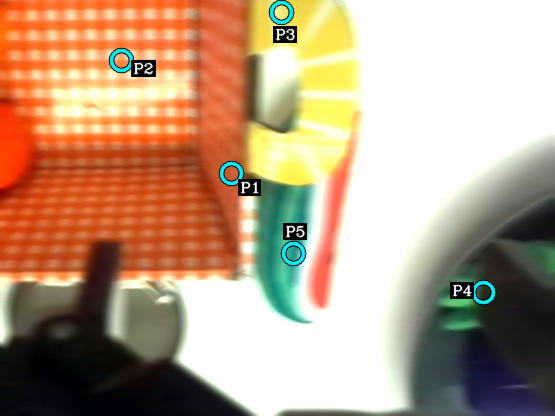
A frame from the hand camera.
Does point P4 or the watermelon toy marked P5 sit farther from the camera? watermelon toy marked P5
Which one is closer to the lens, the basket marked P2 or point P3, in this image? point P3
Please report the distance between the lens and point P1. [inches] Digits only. 11.9
